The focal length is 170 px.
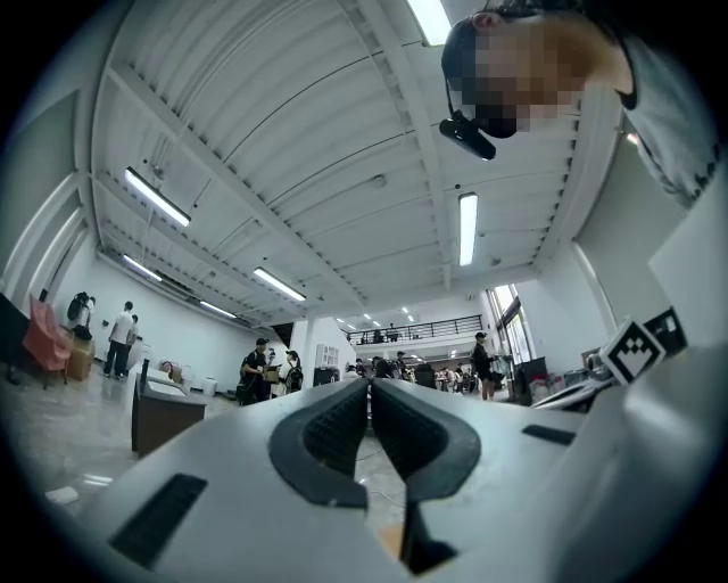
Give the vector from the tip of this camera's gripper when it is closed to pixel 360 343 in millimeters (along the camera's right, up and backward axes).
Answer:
(-271, -1853, -6123)

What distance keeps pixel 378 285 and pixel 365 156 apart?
95.07 inches

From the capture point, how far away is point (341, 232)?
2272 millimetres

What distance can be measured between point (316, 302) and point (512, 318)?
6.034 meters

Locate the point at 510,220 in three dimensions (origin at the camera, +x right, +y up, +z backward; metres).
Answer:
(2.011, 1.017, -1.873)

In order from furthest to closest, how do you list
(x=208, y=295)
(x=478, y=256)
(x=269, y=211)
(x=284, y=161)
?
(x=208, y=295) → (x=478, y=256) → (x=269, y=211) → (x=284, y=161)

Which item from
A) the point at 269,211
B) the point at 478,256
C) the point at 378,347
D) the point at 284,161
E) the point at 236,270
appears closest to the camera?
the point at 284,161

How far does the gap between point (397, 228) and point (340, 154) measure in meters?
1.158

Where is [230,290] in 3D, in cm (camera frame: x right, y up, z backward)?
(-351.2, 4.2, -369.6)

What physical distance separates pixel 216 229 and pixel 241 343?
13.095 ft

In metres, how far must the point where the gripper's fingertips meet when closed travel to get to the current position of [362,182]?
1.959

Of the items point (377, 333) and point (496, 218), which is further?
point (377, 333)

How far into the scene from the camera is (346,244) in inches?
97.16

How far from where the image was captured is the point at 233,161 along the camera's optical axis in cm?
126.2

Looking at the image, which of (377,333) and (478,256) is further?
(377,333)

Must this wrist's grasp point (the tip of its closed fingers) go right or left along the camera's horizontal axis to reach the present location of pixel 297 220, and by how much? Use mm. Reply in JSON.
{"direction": "left", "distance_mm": 926}

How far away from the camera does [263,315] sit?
4.573 m

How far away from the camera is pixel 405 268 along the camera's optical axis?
2964 mm

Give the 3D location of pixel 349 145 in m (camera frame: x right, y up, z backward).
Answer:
(-0.160, 1.368, -1.285)

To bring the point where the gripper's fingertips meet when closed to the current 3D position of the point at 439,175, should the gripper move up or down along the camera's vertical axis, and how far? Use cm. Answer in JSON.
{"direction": "up", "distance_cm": 116.5}

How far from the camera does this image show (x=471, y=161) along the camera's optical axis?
130.8 cm

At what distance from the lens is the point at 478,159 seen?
128.4 cm

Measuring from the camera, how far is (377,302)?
3858 millimetres

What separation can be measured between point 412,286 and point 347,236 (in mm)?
1839

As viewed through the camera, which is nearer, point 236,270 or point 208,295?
point 236,270

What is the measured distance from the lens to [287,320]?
14.567ft

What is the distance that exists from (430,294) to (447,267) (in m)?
0.912
